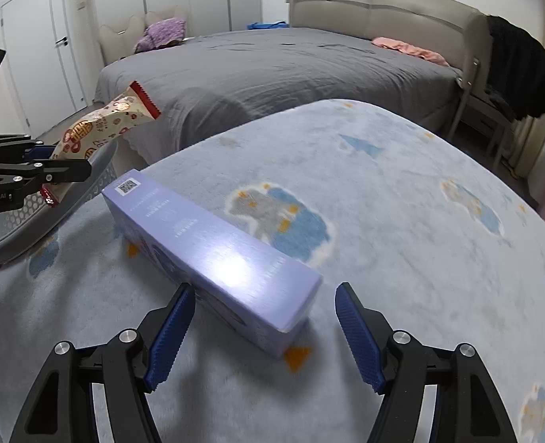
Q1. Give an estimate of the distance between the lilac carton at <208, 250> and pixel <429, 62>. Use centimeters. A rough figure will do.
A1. 180 cm.

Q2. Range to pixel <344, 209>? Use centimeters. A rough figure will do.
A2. 19 cm.

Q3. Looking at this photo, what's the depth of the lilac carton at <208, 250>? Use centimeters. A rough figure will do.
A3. 11 cm.

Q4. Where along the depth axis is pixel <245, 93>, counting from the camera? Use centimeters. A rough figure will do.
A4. 32 cm.

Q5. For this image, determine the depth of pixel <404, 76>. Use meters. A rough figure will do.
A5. 0.57 m.

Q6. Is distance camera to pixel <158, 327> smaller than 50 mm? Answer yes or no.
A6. No.

